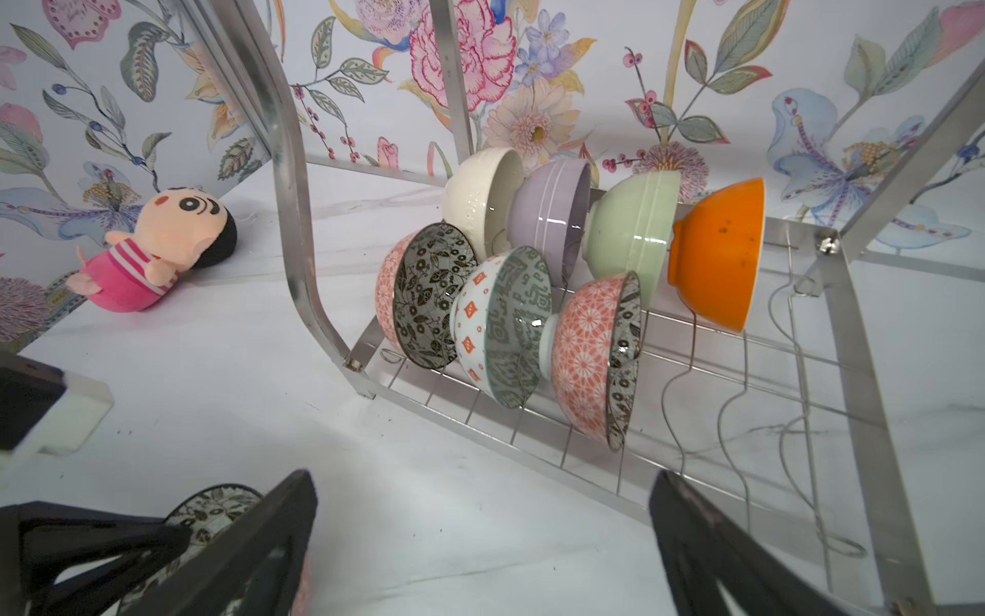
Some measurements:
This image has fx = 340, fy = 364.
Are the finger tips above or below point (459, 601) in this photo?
above
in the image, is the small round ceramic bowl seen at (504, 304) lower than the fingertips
no
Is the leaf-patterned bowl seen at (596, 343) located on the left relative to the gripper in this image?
no
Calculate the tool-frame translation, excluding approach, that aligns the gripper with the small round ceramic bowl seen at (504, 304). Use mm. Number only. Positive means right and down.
[19, 24]
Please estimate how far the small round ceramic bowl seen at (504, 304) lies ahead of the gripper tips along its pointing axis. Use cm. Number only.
14.2
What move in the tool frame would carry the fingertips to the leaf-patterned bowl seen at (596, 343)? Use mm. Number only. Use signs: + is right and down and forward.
[71, 28, 105]
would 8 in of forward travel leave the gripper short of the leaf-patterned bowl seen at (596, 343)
no
